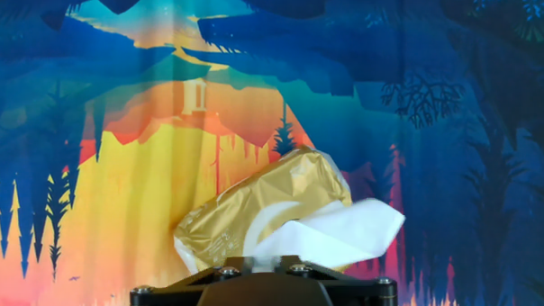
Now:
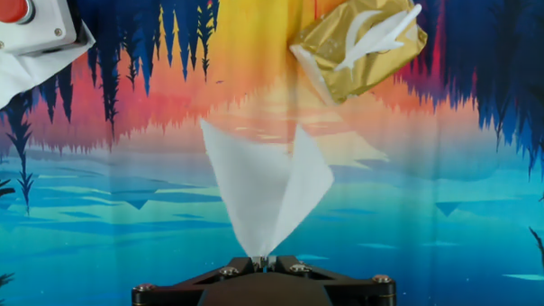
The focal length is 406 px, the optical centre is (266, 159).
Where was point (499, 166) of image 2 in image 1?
out of view
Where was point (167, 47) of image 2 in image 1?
[1, 230]
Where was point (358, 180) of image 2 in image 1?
out of view
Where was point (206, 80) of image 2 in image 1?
[55, 276]
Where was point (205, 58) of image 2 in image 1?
[56, 244]
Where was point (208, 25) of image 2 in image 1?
[62, 200]
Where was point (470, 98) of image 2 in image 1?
[446, 302]
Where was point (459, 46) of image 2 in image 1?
[425, 228]
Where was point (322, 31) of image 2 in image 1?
[216, 222]
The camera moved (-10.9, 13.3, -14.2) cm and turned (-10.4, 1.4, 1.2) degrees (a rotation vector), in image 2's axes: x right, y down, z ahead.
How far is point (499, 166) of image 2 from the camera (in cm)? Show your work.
In image 1: out of view, so can't triangulate
Depth by eye ≈ 54.1 cm
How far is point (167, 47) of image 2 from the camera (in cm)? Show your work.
In image 1: (1, 230)
Lens distortion: small
Corrected for the turn = (1, 230) rotated by (10.4, -1.4, -1.2) degrees = (-8, 162)
Shift in x = -8 − 167 = -175 px
Pixels from centre = -8 − 266 = -274 px
Depth = (focal length × move right − pixels from centre × move ahead) / shift = (406 × (-10.9) − (-274) × (-14.2)) / (-175) = (-4425.4 − 3890.8) / (-175) = -8316.2 / (-175) = 47.5 cm
